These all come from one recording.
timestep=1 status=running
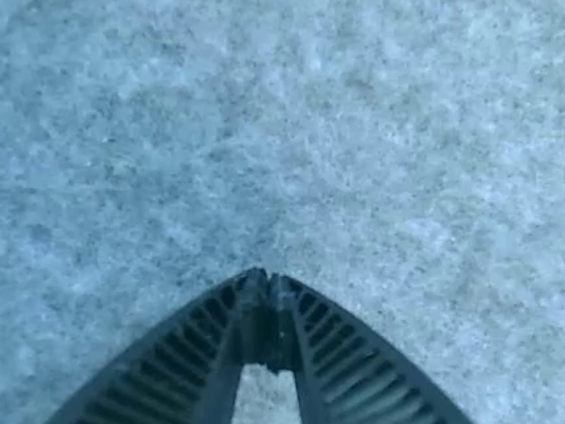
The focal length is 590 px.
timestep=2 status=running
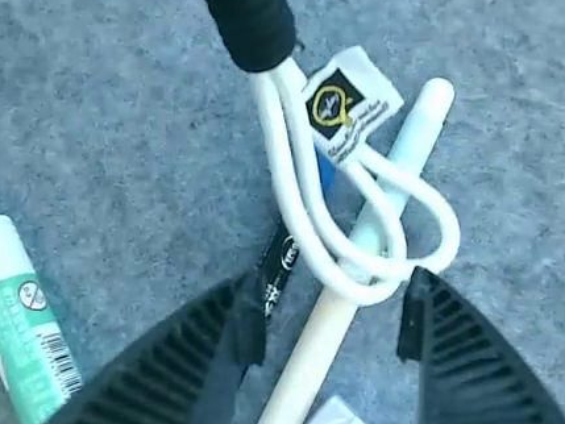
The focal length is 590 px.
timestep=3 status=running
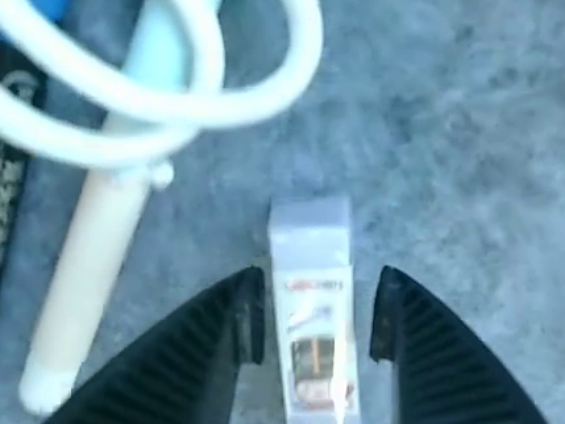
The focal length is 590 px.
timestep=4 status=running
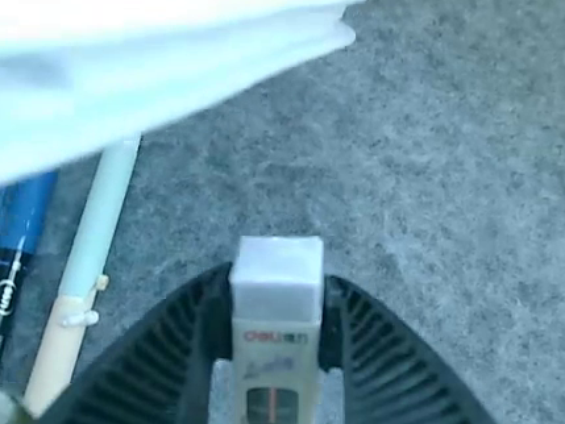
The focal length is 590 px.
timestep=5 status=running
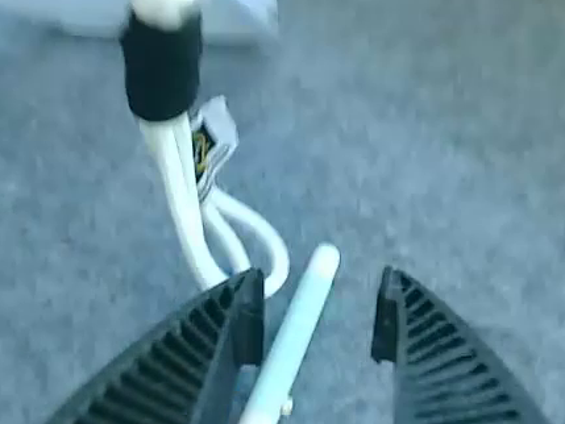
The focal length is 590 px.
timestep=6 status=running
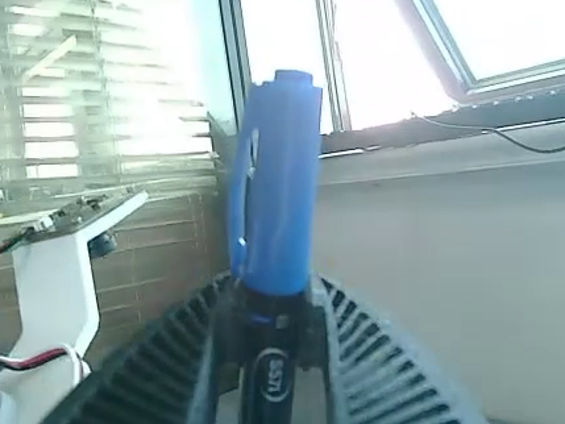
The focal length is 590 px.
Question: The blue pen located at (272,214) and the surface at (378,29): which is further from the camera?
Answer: surface at (378,29)

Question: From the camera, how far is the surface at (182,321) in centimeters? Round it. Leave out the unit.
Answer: 11

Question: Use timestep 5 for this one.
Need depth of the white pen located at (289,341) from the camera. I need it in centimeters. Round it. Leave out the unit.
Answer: 22

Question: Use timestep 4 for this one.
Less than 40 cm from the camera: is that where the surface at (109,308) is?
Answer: Yes

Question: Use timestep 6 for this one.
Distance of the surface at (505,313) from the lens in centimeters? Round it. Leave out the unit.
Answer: 56

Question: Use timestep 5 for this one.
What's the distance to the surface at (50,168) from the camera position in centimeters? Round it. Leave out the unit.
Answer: 27

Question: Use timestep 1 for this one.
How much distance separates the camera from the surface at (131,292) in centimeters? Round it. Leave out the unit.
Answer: 13

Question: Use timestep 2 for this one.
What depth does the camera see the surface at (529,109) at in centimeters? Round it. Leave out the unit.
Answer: 20

